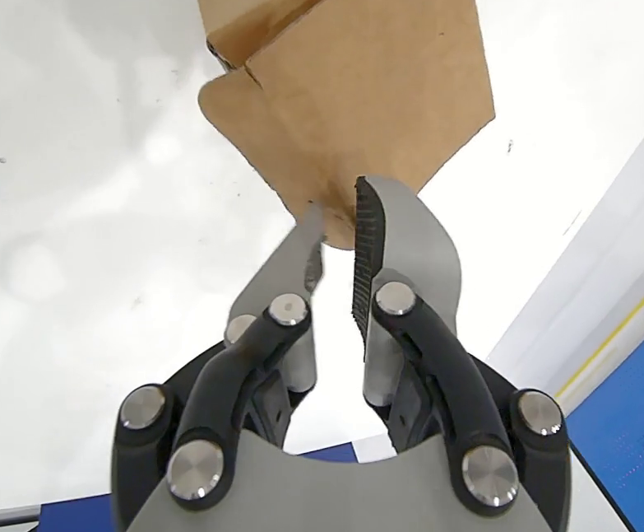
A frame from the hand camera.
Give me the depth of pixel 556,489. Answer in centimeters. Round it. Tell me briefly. From where the picture was taken, pixel 556,489 is about 6 centimeters away.
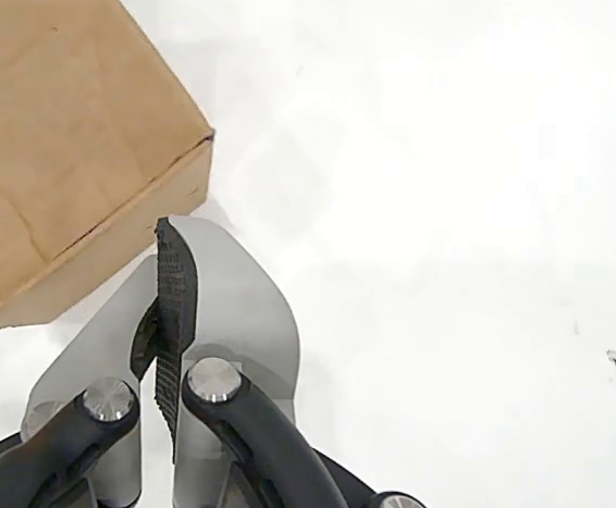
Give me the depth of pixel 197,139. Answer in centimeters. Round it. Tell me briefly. From where the picture was taken, pixel 197,139 is about 13 centimeters away.
